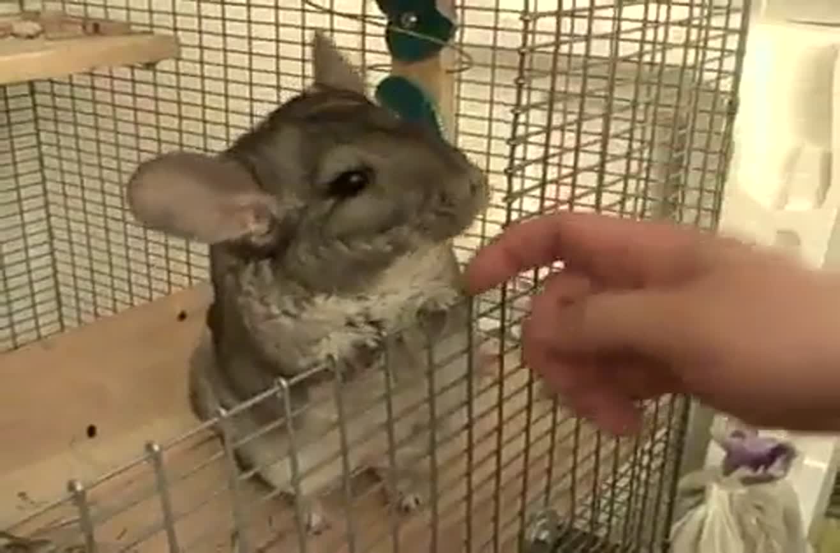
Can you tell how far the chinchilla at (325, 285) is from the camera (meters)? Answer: 0.820 m
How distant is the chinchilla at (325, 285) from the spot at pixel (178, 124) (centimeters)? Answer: 39.6 cm
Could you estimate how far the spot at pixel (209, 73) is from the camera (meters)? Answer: 1.187 m
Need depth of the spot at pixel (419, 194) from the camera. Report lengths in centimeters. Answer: 80.5 cm
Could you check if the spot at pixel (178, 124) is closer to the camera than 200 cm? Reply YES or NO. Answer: YES
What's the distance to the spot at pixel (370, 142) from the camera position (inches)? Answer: 32.1 in
